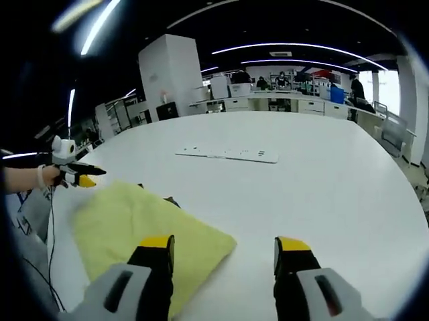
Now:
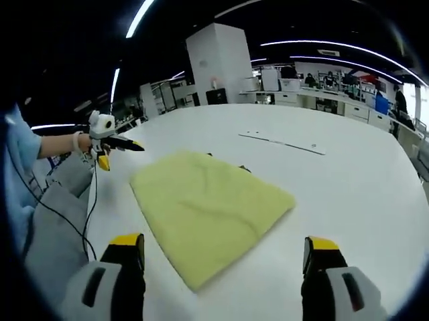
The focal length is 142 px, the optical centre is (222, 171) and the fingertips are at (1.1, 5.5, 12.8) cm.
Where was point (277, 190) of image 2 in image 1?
[210, 231]
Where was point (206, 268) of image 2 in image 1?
out of view
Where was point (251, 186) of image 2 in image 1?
[177, 225]
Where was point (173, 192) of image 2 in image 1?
[103, 237]
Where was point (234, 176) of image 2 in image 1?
[159, 214]
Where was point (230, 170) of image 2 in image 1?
[155, 206]
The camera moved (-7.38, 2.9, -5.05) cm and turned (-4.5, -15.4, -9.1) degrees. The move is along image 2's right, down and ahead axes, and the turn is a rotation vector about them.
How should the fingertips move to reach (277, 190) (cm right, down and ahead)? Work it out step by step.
In image 1: (210, 231)
Lens distortion: too large to triangulate
Depth by eye ≈ 22.4 cm
Right of the camera ≈ 9.3 cm
Down from the camera ≈ 3.2 cm
From the fingertips = (right, down, depth) − fingertips = (9.3, 3.2, 22.4) − (1.1, 5.5, 12.8) = (8.2, -2.3, 9.6) cm
Is that point where the fingertips would close? no
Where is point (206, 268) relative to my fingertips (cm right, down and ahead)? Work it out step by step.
In image 1: out of view, so can't triangulate
Depth by eye ≈ 14.3 cm
Right of the camera ≈ -2.0 cm
Down from the camera ≈ 11.9 cm
From the fingertips = (right, down, depth) − fingertips = (-2.0, 11.9, 14.3) − (1.1, 5.5, 12.8) = (-3.1, 6.4, 1.5) cm
Is that point where the fingertips would close? no
